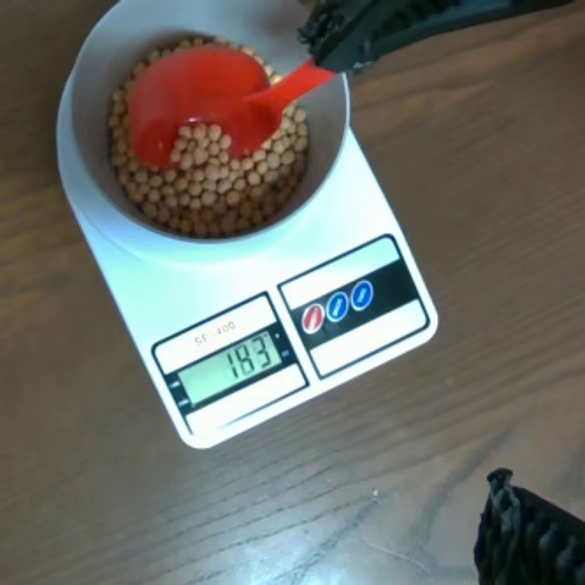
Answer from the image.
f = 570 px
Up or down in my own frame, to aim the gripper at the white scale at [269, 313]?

down

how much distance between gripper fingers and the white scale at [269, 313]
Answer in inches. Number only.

8.2

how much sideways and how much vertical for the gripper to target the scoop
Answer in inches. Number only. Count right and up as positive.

(-0.2, 2.2)

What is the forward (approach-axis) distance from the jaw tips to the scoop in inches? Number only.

6.6

